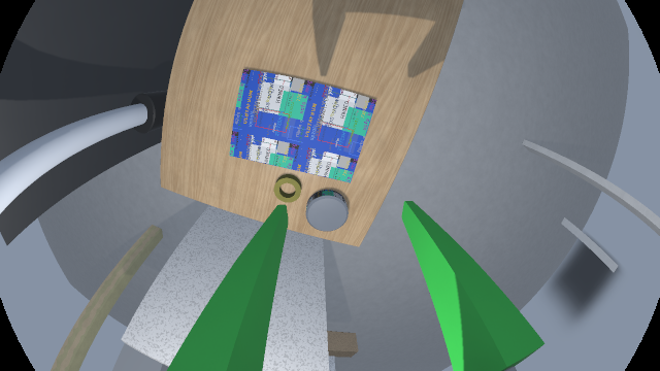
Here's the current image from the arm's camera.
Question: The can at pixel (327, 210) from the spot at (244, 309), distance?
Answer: roughly 35.7 cm

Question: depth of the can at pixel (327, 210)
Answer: roughly 42.1 cm

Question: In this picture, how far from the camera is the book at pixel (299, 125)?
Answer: roughly 37.3 cm

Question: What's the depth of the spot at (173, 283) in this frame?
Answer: roughly 47.2 cm

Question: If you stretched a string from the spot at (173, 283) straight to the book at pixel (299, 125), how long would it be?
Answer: roughly 57.2 cm

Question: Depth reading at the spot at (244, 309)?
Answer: roughly 6.5 cm

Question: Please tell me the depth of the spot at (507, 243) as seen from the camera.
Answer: roughly 151.1 cm

